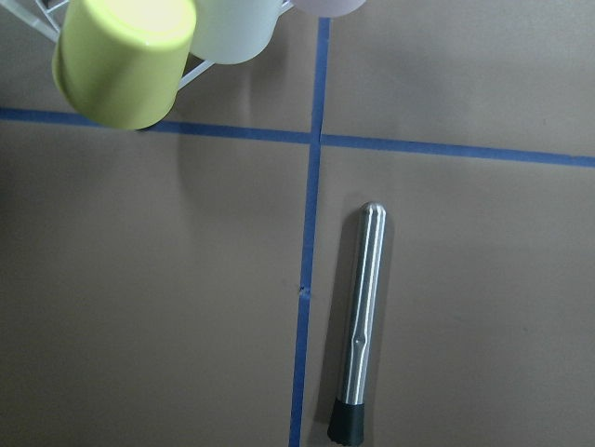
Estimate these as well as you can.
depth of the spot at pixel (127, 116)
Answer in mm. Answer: Looks like 265 millimeters.
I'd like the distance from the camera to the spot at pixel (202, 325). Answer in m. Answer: Maybe 0.376 meters.
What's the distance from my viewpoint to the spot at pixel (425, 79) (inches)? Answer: 14.9 inches.
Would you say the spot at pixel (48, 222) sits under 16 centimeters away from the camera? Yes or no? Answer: No
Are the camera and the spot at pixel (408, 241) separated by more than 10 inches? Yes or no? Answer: Yes
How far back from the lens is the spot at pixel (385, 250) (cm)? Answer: Depth: 38.4 centimeters.
